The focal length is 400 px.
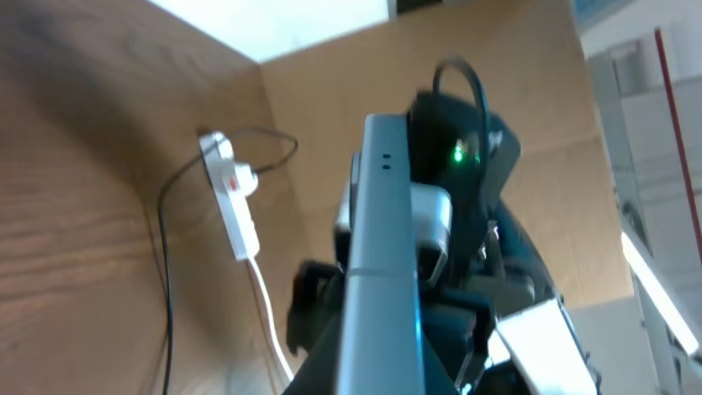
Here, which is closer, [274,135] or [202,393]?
[202,393]

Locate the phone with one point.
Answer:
(385, 294)

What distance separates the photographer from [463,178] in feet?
0.724

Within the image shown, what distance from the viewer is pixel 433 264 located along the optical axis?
0.499 ft

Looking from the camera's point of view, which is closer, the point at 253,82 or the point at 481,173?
the point at 481,173

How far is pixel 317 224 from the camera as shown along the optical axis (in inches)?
43.44

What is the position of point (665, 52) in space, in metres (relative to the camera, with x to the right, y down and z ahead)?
(2.247, -1.036, 2.722)

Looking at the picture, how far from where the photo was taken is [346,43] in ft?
3.348

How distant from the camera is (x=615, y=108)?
3.088 metres

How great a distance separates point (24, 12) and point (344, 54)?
0.732 m

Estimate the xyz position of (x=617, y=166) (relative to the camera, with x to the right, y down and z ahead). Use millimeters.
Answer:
(2167, -256, 3136)

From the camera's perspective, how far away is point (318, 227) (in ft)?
3.624

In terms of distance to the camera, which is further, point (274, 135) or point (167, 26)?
point (274, 135)

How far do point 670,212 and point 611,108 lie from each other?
3.029 feet

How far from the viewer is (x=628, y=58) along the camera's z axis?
3.019 meters

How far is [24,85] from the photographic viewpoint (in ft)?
1.180

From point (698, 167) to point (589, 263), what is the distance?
9.020 ft

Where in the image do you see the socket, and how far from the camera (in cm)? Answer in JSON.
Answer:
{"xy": [235, 200], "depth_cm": 65.8}

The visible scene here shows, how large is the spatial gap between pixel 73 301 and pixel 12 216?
0.085 metres
